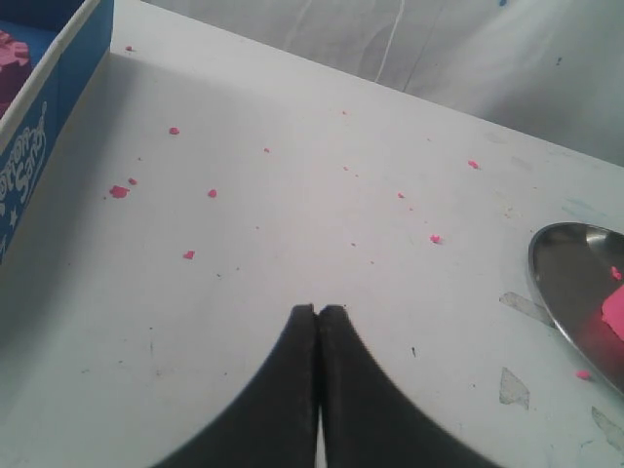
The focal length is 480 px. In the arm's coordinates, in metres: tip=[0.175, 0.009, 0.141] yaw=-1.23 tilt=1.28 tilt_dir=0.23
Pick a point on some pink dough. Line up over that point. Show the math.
Pink dough: pixel (16, 67)
Going straight down, the gripper lands: below the picture
Gap right in the picture: about -0.206 m
Gap up in the picture: about 0.303 m
Picture right, in the arm's axes = (cos(yaw), sin(yaw)) = (cos(-1.23), sin(-1.23)) = (0.334, -0.942)
Picture up, in the arm's axes = (-sin(yaw), cos(yaw)) = (0.942, 0.334)
Move = gap right * picture right + gap up * picture up = -0.206 * (0.334, -0.942) + 0.303 * (0.942, 0.334) = (0.217, 0.295) m
New position = tip + move = (0.175, 0.009) + (0.217, 0.295) = (0.392, 0.304) m
Length of the move = sqrt(0.217^2 + 0.295^2) = 0.366 m
Lined up already (within 0.02 m)? 0.366 >= 0.02, so no
